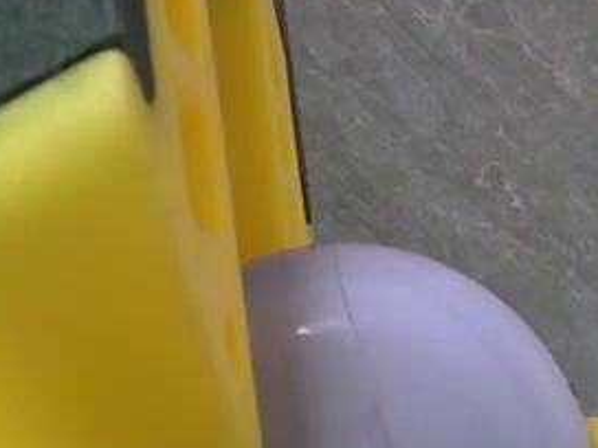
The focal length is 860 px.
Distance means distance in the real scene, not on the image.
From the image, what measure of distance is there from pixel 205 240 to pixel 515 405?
1.32 inches

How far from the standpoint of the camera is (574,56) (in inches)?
25.29

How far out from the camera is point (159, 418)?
6.4 centimetres

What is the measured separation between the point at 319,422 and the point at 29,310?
29 millimetres

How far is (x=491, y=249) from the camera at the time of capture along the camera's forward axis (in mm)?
495

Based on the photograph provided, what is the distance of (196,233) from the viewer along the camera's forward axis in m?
0.062

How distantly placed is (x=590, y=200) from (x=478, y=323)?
1.635ft

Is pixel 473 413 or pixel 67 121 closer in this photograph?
pixel 67 121

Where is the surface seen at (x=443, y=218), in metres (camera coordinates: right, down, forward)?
(0.084, -0.004, 0.498)

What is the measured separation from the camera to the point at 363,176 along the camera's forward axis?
1.632 ft

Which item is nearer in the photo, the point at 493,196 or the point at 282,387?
the point at 282,387

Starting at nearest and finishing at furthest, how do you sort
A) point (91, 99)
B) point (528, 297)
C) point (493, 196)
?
1. point (91, 99)
2. point (528, 297)
3. point (493, 196)

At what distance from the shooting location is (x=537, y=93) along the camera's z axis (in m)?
0.598

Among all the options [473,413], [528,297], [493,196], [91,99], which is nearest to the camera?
[91,99]

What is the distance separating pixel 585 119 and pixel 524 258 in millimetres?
155

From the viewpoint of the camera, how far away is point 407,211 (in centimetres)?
49.1

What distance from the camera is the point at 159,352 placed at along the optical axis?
2.42 inches

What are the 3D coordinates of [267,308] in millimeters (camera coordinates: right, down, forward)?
(-3, 8, 80)

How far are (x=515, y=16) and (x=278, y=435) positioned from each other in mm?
624

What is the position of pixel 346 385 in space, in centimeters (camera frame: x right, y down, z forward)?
(0.4, 1.4, 7.7)

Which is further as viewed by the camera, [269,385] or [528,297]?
[528,297]

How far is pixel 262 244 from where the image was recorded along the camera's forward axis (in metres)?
0.108
